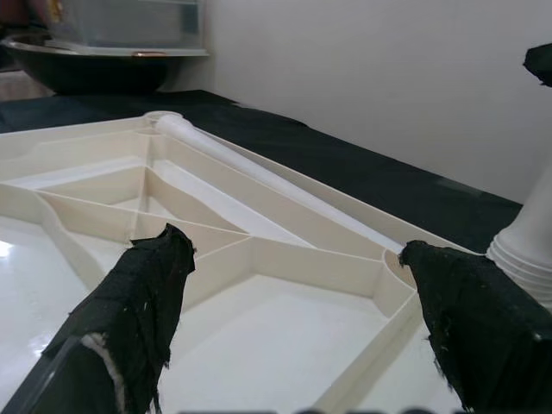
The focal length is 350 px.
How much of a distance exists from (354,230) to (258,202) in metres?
0.103

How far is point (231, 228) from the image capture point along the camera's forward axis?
309 mm

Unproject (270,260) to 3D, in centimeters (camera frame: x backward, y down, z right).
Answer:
(-26.3, 4.0, -0.9)

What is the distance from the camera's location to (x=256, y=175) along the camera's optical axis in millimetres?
350

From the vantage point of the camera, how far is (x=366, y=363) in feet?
0.618

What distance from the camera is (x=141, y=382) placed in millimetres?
67

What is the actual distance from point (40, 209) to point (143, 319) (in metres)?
0.272

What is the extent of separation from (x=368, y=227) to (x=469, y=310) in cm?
22.4

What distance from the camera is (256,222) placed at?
32.8 centimetres

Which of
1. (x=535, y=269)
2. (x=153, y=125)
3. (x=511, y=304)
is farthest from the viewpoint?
(x=153, y=125)

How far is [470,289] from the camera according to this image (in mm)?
75

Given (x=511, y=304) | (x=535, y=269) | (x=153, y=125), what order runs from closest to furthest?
(x=511, y=304) < (x=535, y=269) < (x=153, y=125)

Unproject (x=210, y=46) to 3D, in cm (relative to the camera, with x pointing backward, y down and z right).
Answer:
(-79.2, -36.0, -16.2)

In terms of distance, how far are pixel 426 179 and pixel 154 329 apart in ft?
1.629

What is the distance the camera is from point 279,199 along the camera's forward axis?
0.325 meters

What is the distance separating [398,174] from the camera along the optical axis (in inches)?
20.12

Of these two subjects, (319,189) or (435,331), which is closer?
(435,331)

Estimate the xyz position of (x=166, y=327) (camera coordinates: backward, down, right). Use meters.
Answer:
(-0.080, 0.028, -0.027)

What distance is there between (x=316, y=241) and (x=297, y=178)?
75mm

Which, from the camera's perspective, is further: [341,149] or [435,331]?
[341,149]

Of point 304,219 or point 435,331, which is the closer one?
point 435,331

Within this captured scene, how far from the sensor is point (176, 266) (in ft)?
0.303

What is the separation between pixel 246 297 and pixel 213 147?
0.199 metres
